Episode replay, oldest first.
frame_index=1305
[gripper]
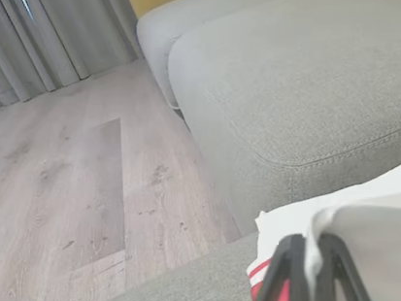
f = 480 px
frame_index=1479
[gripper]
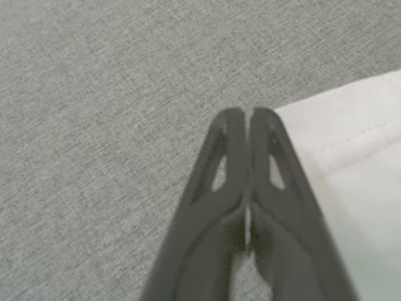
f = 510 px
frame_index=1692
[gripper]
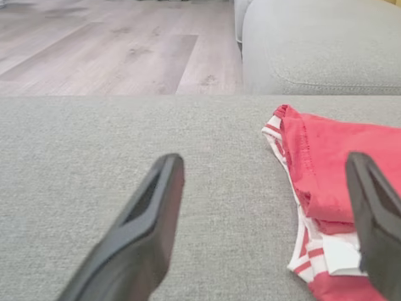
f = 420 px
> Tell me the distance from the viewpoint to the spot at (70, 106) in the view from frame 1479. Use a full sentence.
Relative to the camera, the spot at (70, 106) in the view from frame 1479 sits at a depth of 219 mm.
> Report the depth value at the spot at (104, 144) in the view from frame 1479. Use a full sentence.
In camera coordinates, the spot at (104, 144) in the view from frame 1479 has a depth of 209 mm.
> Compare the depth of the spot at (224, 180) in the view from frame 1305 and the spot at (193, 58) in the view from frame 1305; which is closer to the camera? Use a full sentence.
Between the spot at (224, 180) in the view from frame 1305 and the spot at (193, 58) in the view from frame 1305, the one more in the foreground is the spot at (224, 180) in the view from frame 1305.
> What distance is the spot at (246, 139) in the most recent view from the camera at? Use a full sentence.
The camera depth at the spot at (246, 139) in the most recent view is 369 mm.
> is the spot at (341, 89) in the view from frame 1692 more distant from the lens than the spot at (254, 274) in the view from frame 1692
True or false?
True.
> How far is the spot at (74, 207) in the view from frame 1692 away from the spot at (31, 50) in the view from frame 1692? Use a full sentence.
The spot at (31, 50) in the view from frame 1692 lies at a distance from the spot at (74, 207) in the view from frame 1692 of about 2045 mm.
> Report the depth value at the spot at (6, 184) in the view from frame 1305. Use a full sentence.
The spot at (6, 184) in the view from frame 1305 appears at a camera distance of 1948 mm.
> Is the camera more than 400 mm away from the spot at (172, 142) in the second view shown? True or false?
False.
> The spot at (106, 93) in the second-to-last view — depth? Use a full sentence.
The estimated depth of the spot at (106, 93) in the second-to-last view from the camera is 219 mm.
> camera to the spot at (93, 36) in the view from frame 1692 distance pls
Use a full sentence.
The distance from the camera to the spot at (93, 36) in the view from frame 1692 is 2402 mm.
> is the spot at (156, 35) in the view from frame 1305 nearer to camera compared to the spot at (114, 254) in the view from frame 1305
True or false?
False.
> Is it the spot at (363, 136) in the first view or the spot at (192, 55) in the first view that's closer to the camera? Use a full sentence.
Between the spot at (363, 136) in the first view and the spot at (192, 55) in the first view, the one that comes first in depth is the spot at (363, 136) in the first view.
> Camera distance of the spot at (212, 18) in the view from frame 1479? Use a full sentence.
Measured from the camera, the spot at (212, 18) in the view from frame 1479 is 228 mm away.
